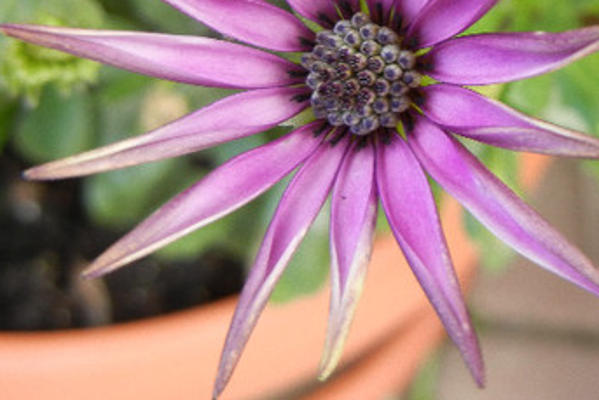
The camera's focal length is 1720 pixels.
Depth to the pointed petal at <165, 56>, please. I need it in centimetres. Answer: About 15.4 centimetres
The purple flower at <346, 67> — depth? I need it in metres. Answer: About 0.166 metres
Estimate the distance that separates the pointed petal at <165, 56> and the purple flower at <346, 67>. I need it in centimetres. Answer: About 1.9 centimetres
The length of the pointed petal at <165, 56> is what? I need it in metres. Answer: About 0.027 metres
